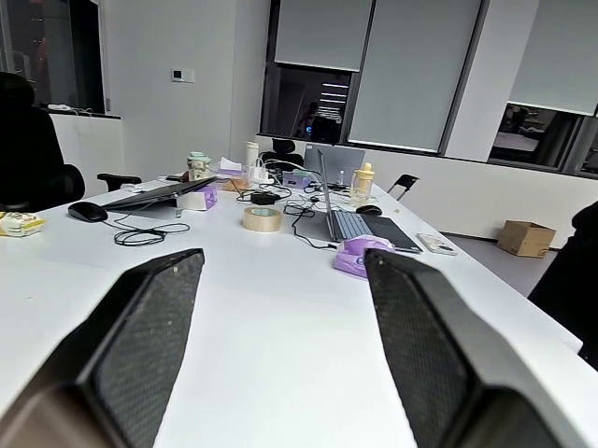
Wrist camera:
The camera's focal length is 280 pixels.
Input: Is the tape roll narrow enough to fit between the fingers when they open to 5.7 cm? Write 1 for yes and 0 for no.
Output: 0
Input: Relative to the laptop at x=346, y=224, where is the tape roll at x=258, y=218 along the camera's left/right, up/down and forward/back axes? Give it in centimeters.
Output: 26.1 cm left; 0.9 cm up; 11.8 cm back
